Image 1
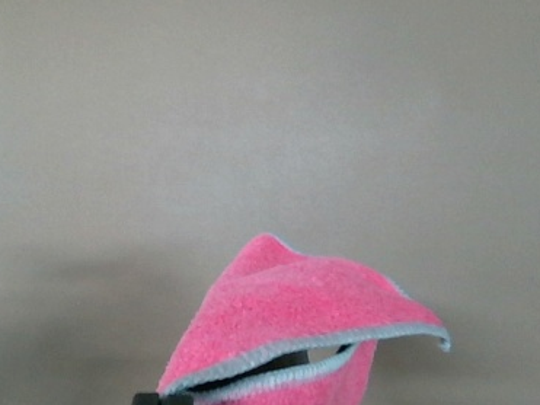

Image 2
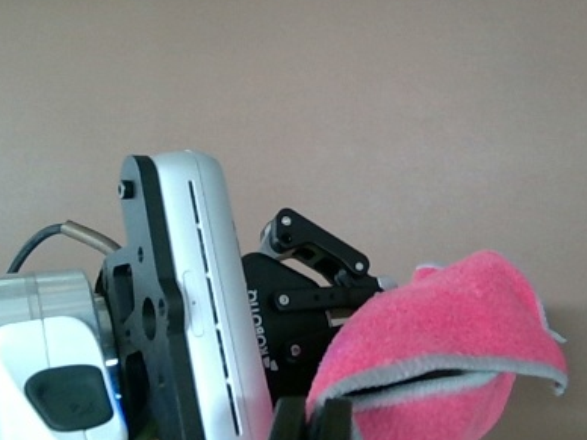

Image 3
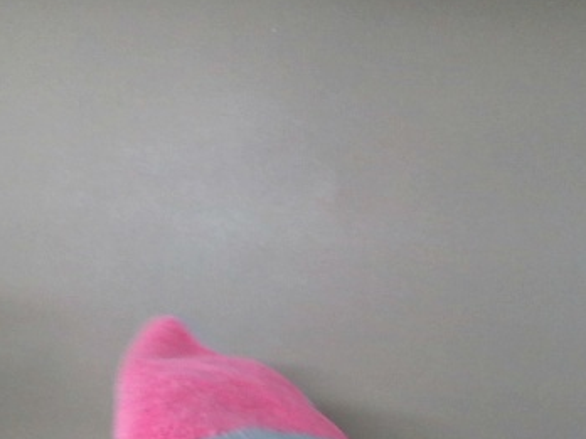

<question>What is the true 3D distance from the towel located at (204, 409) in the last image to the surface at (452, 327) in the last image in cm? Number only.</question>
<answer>41.2</answer>
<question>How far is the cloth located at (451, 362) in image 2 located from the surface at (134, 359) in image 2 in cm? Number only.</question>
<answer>11.8</answer>
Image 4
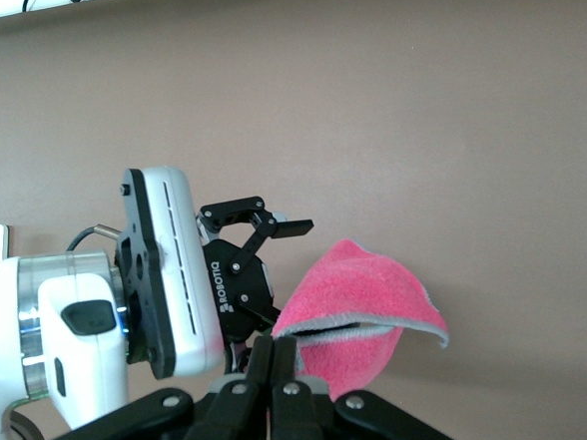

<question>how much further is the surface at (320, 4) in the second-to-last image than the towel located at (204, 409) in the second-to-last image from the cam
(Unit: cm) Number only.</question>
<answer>42.7</answer>
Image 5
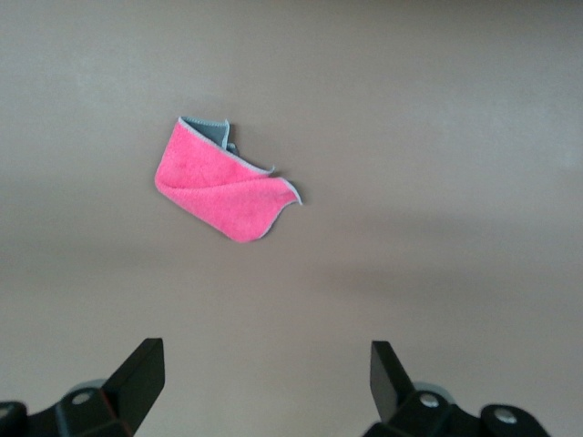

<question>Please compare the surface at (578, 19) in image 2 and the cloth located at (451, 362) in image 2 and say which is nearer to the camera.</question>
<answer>cloth located at (451, 362) in image 2</answer>
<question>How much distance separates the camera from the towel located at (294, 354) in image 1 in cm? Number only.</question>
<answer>18.5</answer>
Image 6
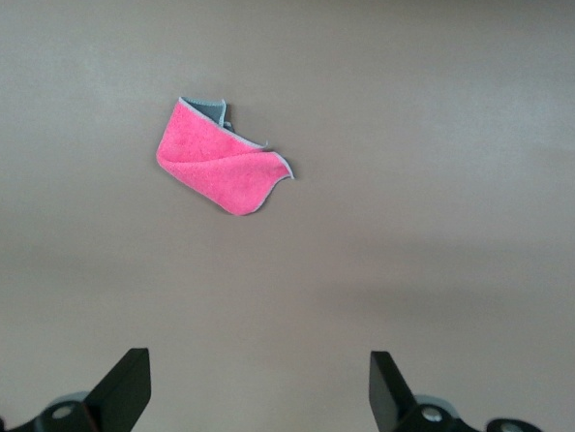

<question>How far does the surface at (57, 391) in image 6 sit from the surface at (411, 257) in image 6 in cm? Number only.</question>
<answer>63.0</answer>
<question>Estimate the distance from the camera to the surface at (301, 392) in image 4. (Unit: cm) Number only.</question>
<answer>11.6</answer>
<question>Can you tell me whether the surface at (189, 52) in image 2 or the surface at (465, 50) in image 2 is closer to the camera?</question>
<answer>surface at (465, 50) in image 2</answer>
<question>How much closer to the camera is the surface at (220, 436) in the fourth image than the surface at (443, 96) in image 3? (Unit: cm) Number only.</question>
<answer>48.8</answer>
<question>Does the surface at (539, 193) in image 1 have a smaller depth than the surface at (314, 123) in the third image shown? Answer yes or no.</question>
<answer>Yes.</answer>
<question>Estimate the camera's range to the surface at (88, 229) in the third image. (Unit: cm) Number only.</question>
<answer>58.2</answer>
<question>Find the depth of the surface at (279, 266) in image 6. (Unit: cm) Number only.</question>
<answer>58.9</answer>
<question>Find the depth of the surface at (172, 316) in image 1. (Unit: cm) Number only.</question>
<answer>54.7</answer>
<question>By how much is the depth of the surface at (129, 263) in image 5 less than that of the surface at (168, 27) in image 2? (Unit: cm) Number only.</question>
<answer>15.6</answer>
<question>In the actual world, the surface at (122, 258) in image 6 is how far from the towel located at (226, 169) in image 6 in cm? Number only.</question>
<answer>22.6</answer>
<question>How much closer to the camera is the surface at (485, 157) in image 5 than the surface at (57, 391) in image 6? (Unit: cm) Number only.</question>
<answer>13.4</answer>
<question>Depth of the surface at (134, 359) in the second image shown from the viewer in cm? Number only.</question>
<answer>22.3</answer>
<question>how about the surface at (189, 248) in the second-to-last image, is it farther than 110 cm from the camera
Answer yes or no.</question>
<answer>No.</answer>
